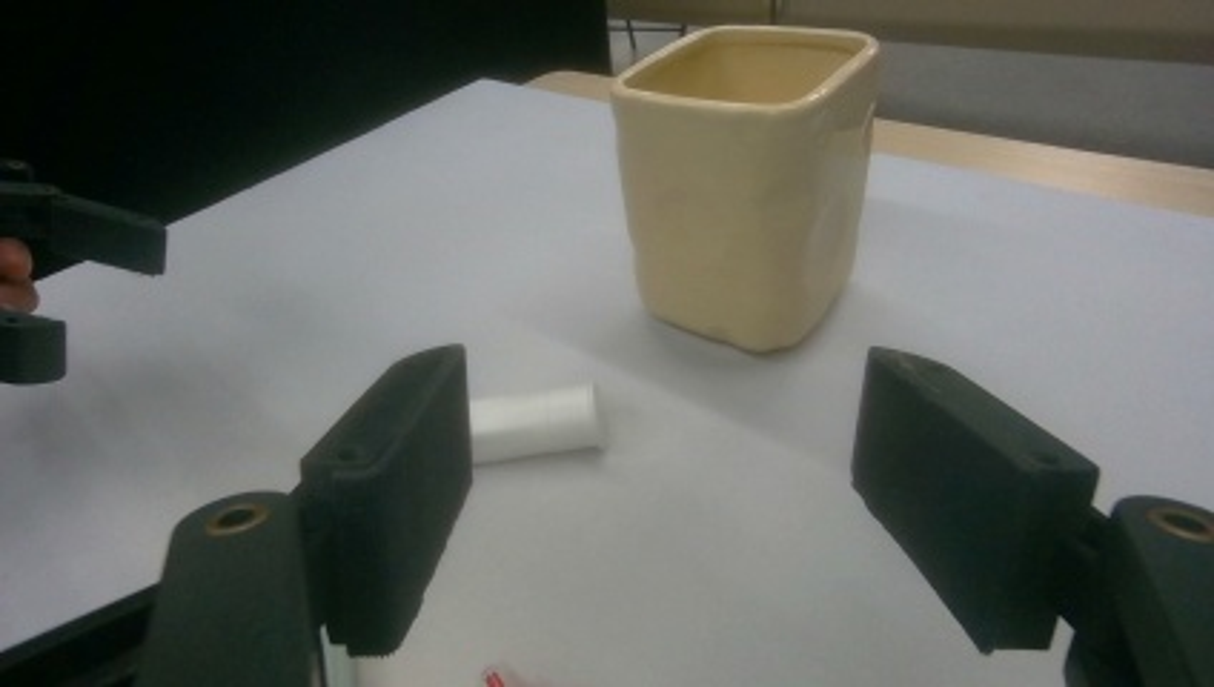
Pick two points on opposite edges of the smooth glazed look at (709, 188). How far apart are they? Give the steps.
Physical size ≈ 9.7 cm
Endpoints: (622, 188), (863, 188)
Size in pixels = 863 − 622 = 241 px
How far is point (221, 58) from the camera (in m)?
0.890
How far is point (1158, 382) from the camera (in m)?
0.233
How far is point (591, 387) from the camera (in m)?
0.237
